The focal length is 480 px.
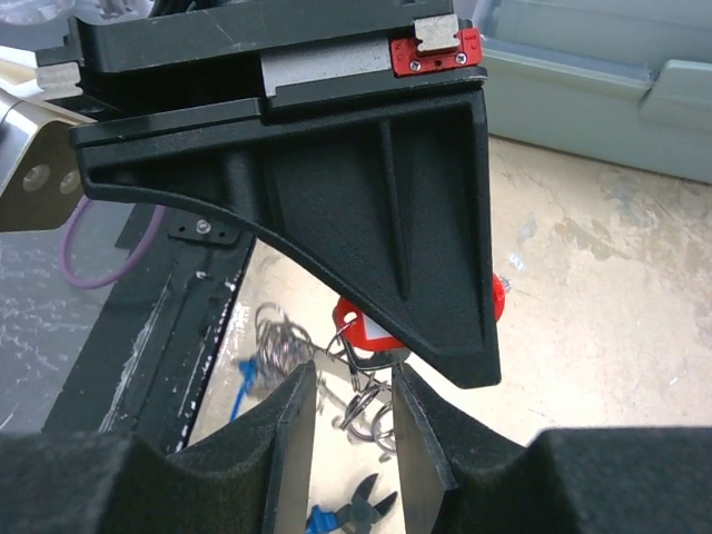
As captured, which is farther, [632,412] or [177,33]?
[632,412]

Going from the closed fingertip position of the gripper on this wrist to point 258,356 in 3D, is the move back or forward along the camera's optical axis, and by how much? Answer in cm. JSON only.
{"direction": "forward", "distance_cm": 26.1}

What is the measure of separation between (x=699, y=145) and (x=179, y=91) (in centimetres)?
50.4

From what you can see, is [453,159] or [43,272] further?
[43,272]

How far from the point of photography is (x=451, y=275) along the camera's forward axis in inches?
5.18

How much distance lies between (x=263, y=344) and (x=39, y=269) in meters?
0.230

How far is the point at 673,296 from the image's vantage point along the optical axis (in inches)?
16.98

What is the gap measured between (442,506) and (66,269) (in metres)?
0.476

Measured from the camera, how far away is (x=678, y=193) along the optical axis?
19.47 inches

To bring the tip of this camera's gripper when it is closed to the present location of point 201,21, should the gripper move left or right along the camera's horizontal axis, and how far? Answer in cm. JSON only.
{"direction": "left", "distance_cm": 3.2}

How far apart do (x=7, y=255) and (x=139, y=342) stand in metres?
0.175

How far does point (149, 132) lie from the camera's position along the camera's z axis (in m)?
0.114

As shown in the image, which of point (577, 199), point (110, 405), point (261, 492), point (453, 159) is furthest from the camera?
point (577, 199)

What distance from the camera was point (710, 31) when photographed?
381 mm

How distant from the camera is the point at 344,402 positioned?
1.267 ft

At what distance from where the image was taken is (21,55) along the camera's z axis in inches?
5.03

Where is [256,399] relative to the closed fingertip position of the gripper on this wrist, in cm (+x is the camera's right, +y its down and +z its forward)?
(-8.0, 8.0, 24.3)

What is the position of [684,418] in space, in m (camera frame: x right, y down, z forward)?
(0.260, 0.120, 0.373)

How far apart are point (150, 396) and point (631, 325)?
411mm

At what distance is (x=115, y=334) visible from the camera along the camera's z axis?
1.359 ft

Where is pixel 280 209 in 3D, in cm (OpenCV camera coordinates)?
(-2.0, -1.5, 13.0)

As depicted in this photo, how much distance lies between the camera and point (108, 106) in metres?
0.109

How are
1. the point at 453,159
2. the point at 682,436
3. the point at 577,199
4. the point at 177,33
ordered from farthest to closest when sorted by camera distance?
the point at 577,199, the point at 453,159, the point at 177,33, the point at 682,436

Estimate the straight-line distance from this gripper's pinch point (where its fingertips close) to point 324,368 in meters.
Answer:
0.261

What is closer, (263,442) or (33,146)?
(263,442)

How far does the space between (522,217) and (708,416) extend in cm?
22.9

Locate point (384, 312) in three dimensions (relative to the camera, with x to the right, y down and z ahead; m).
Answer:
(0.008, 0.012, 0.133)
